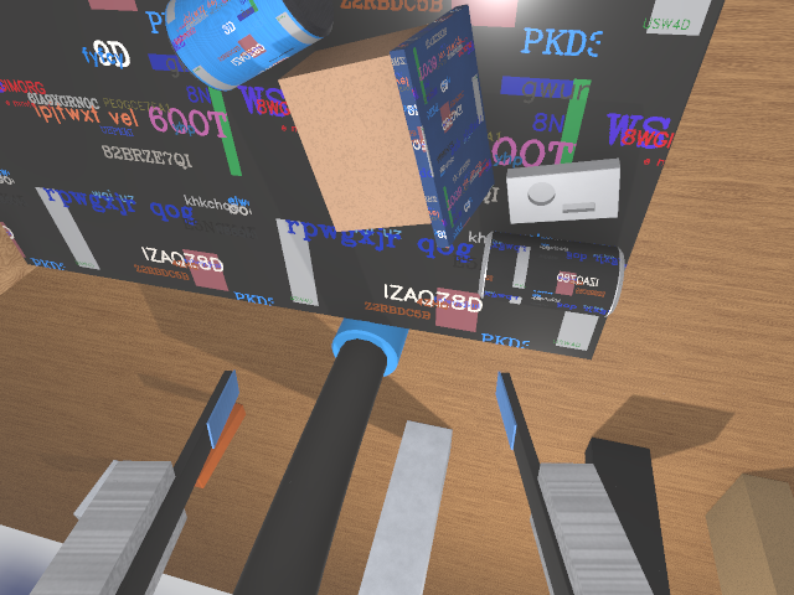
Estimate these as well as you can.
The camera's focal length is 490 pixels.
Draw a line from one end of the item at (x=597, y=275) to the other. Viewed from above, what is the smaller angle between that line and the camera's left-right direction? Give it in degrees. 1 degree
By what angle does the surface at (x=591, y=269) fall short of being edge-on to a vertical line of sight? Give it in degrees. 38 degrees
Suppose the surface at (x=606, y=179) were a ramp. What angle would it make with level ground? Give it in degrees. 0 degrees
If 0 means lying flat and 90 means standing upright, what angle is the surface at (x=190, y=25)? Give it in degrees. 22 degrees
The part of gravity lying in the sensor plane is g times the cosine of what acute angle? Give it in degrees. 46 degrees
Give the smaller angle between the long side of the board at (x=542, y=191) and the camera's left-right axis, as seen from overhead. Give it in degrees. 13 degrees
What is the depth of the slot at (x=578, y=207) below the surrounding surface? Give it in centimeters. 0.5 cm
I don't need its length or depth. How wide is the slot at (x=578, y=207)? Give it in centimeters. 0.9 cm
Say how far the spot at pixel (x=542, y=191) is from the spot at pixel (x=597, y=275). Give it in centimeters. 8.8 cm
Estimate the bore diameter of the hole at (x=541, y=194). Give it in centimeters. 2.3 cm
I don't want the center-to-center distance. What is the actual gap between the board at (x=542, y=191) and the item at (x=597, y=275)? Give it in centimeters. 1.0 cm
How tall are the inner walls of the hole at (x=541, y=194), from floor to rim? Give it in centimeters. 0.7 cm
